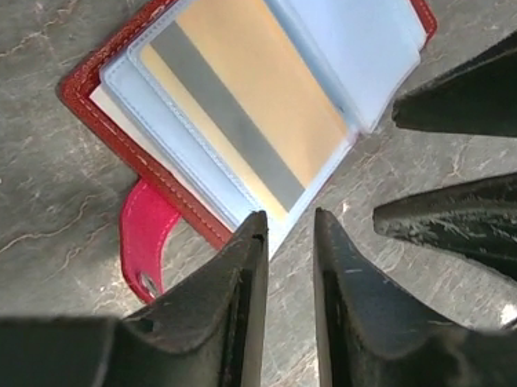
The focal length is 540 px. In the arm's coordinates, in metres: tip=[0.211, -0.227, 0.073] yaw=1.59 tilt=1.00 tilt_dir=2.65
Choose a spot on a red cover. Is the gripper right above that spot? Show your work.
Red cover: at (82, 83)
Going straight down, the gripper lands at: (190, 205)
Gap right in the picture ≈ -0.038 m
Gap up in the picture ≈ 0.042 m
Picture right, in the arm's axes = (cos(yaw), sin(yaw)) = (cos(1.59), sin(1.59)) = (-0.019, 1.000)
Picture up, in the arm's axes = (-sin(yaw), cos(yaw)) = (-1.000, -0.019)
Move = gap right · picture right + gap up · picture up = -0.038 · (-0.019, 1.000) + 0.042 · (-1.000, -0.019) = (-0.041, -0.039) m
New position = tip + move = (0.211, -0.227) + (-0.041, -0.039) = (0.170, -0.266) m
Length of the move = √((-0.041)² + (-0.039)²) = 0.057 m
Lined up (within 0.02 m)? 0.057 ≥ 0.02, so no
